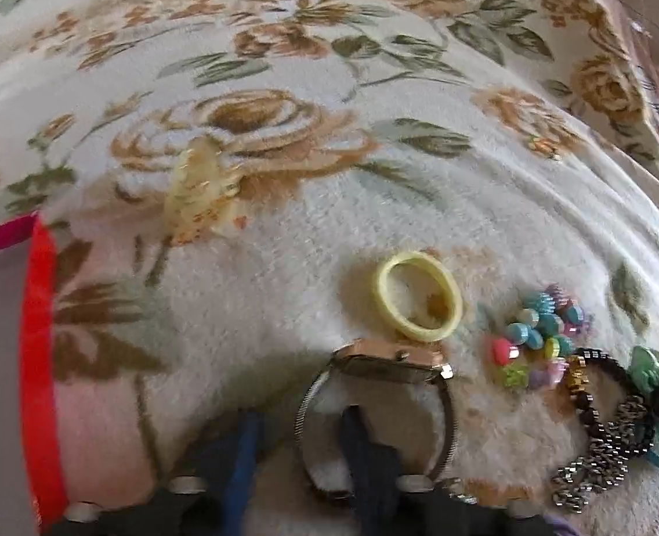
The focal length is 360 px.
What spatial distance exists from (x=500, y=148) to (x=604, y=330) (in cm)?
11.8

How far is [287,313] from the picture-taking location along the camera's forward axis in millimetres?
112

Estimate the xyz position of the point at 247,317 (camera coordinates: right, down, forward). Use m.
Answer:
(-0.026, 0.015, 0.111)

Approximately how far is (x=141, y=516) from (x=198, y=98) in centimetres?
20.5

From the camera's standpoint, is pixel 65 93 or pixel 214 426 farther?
pixel 65 93

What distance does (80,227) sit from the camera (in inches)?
5.02

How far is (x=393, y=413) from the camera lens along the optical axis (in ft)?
0.320

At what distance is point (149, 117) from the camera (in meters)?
0.171

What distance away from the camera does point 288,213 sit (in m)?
0.136

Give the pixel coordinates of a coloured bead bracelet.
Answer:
[535, 336]

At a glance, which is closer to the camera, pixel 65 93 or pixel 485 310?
pixel 485 310

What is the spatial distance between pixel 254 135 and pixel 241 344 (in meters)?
0.106

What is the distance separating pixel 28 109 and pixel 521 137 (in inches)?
14.18

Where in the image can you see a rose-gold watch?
(387, 371)

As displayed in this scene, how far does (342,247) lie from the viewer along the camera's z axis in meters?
0.129

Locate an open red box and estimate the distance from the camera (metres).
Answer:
[39,382], 0.082 metres

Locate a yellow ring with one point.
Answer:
[419, 295]

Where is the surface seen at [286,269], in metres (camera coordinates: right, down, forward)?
(-0.014, 0.001, 0.122)

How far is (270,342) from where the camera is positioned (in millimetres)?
107

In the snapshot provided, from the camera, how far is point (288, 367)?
103 mm

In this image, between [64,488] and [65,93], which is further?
[65,93]
